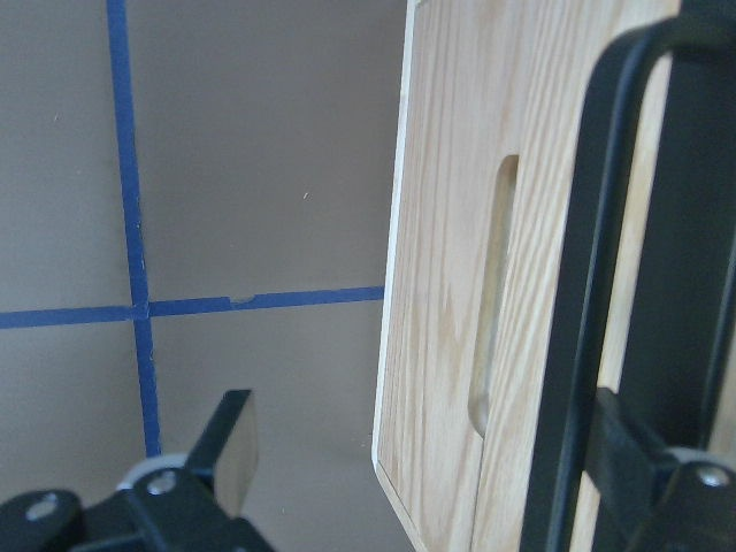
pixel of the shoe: shoe not visible
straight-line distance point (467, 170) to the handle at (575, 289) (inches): 5.6
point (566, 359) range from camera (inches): 5.1
